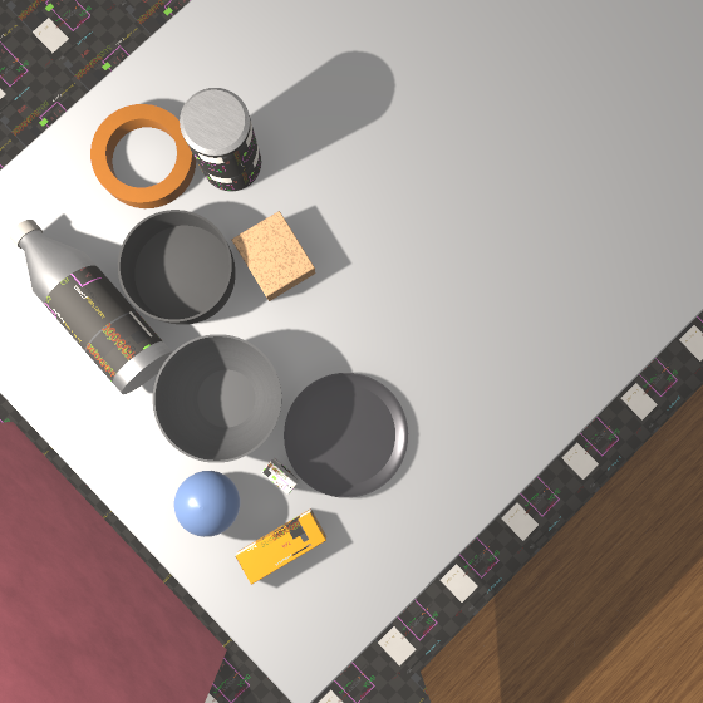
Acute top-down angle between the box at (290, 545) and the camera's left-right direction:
30°
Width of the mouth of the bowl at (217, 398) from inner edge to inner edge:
123 mm
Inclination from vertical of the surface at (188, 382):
39°
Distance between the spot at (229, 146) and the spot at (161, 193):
131 mm
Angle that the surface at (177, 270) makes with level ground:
0°
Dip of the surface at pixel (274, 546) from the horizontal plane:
0°
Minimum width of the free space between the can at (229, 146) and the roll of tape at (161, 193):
7 mm
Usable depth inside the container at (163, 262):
46 mm
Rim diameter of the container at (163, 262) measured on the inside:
112 mm
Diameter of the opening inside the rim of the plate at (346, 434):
130 mm
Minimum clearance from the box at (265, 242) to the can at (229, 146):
49 mm
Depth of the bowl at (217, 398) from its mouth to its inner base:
64 mm
